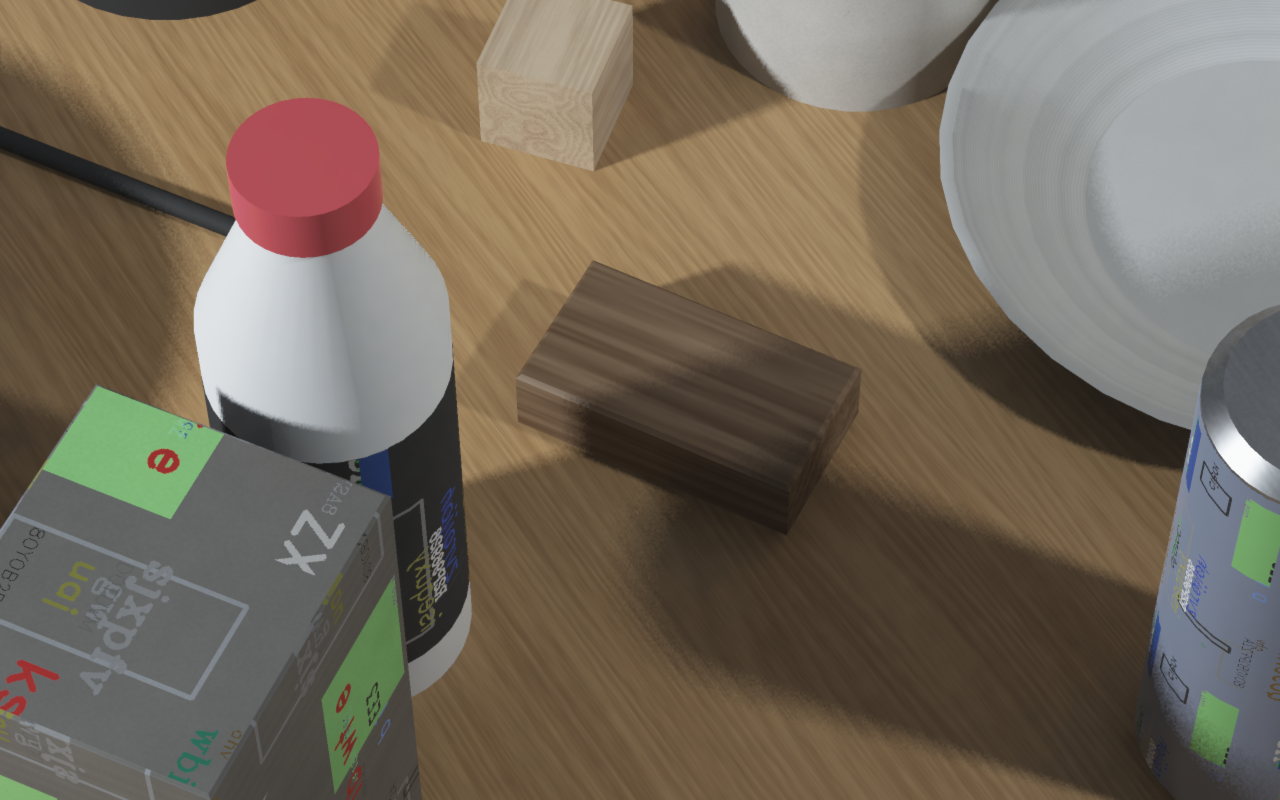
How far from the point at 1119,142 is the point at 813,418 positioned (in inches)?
4.97

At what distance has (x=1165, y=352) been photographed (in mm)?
905

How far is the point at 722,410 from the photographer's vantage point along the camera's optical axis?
0.88 metres

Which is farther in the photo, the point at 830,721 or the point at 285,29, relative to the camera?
the point at 285,29

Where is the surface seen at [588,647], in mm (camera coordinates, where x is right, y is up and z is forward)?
(-12, -57, 867)

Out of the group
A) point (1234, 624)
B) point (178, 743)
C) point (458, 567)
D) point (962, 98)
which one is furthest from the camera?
point (962, 98)

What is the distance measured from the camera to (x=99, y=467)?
74.6 cm

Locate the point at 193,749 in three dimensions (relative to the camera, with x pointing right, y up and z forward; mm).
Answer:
(-84, -66, 708)

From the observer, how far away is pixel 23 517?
73.9cm

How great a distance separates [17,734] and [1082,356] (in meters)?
0.29

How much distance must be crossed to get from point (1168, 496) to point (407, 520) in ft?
0.64

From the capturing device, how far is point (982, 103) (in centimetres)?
93.5

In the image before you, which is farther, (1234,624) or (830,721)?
(830,721)

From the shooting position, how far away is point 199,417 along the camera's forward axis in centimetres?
90.4

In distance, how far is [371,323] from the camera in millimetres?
754

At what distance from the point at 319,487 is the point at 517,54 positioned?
0.710 ft

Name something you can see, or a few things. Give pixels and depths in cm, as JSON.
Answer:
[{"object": "block", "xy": [556, 77], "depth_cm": 92.6}]

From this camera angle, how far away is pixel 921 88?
0.96m
